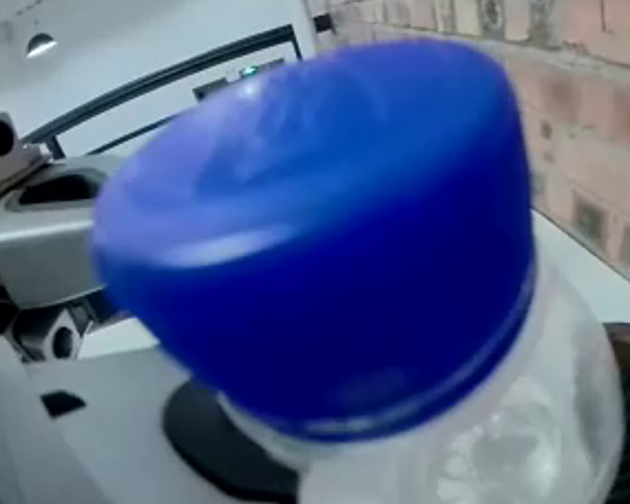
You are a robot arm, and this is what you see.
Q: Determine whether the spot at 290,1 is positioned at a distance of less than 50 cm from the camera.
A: no
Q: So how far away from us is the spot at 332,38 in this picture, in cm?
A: 148.5
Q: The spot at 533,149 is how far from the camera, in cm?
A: 27.5
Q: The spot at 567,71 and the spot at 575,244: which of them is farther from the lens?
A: spot at 575,244
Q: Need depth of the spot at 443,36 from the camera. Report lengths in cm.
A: 36.0
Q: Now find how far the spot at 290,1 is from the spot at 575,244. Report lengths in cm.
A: 142.4
